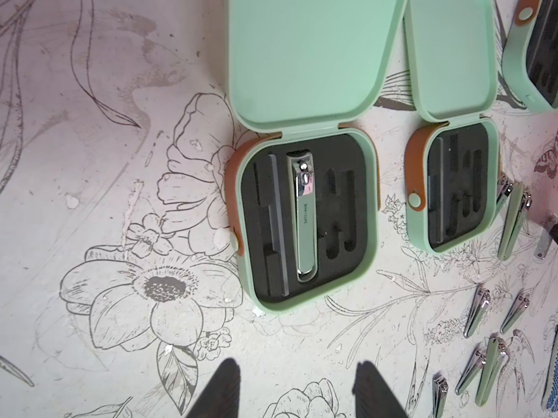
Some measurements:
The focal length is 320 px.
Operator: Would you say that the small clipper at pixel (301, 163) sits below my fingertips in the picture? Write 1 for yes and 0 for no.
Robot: 0
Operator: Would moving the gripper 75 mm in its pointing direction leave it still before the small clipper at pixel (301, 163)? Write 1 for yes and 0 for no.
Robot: 1
